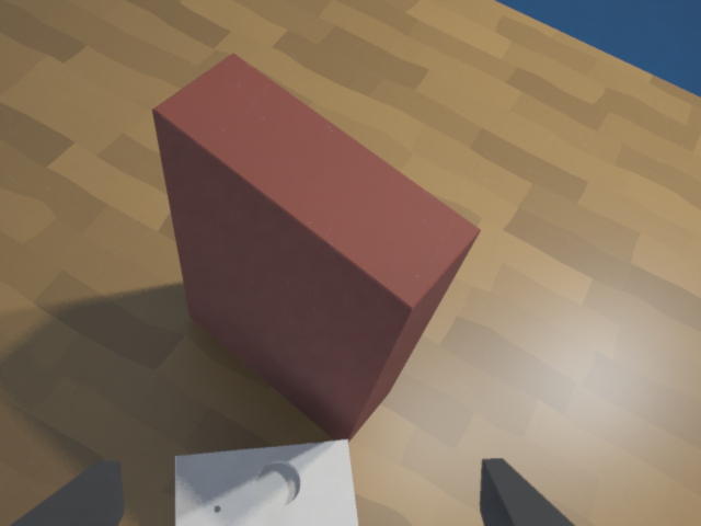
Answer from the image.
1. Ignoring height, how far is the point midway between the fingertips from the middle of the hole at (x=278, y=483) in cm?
5.8cm
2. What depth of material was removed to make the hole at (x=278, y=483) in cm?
0.8cm
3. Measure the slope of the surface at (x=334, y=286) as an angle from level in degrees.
90 deg
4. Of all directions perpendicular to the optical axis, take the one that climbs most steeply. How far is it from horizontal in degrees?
31 deg
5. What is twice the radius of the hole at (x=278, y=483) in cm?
2.9cm
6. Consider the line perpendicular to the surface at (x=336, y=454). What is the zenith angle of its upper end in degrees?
0 deg
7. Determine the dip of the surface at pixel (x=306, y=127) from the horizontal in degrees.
0 deg
